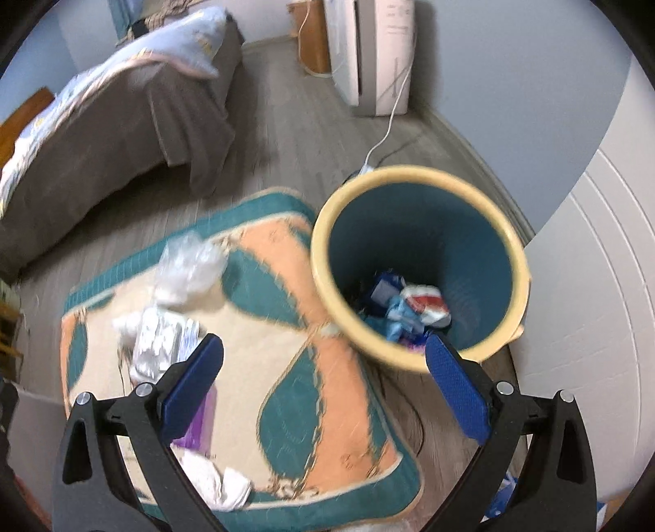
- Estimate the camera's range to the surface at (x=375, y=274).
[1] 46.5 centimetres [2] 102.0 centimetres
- 1
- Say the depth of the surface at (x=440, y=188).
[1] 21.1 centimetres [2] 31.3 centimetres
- 2
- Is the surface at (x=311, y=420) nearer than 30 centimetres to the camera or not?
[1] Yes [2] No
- 1
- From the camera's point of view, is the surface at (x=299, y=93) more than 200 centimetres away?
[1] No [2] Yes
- 1
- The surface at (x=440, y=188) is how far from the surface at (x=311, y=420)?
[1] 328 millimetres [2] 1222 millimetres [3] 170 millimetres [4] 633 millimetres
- 1
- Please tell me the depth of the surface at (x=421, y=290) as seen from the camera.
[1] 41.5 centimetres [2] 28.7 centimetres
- 1
